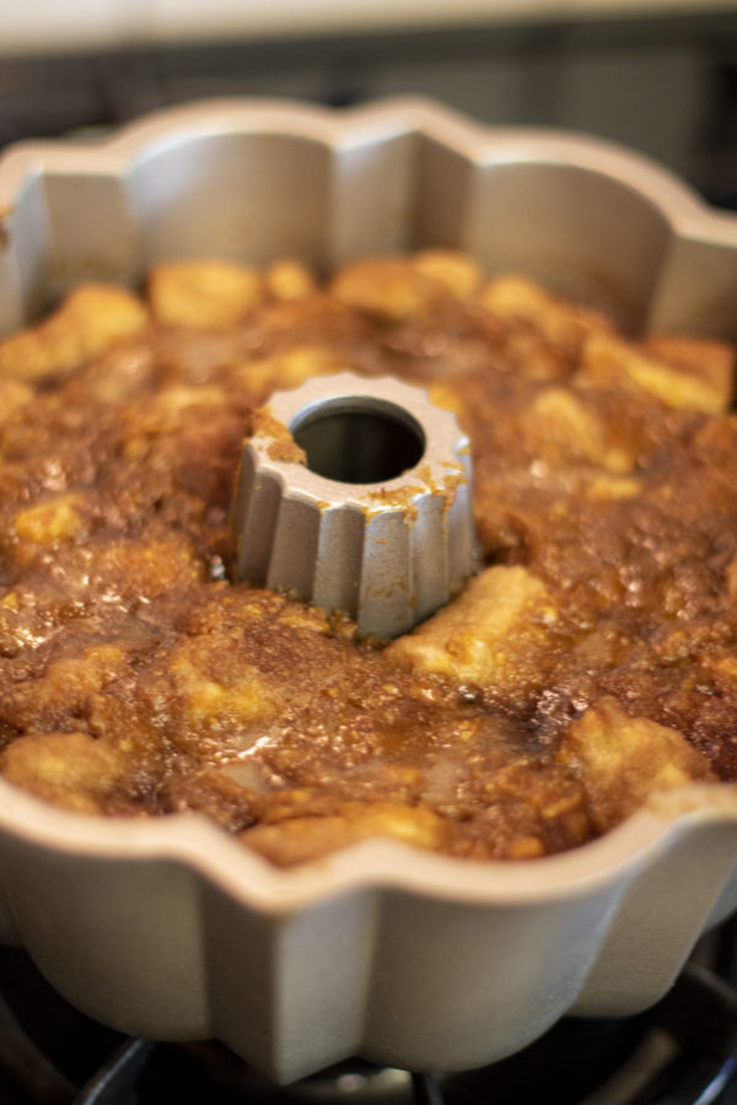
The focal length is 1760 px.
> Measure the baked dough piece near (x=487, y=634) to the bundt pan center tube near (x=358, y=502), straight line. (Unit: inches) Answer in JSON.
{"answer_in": 1.8}
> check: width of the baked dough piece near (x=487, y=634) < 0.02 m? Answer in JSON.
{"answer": false}
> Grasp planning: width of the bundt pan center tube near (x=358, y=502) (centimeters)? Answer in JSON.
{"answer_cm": 6.5}
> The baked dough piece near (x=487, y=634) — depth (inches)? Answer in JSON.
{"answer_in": 16.8}
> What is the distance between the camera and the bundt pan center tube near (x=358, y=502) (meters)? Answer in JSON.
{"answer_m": 0.422}
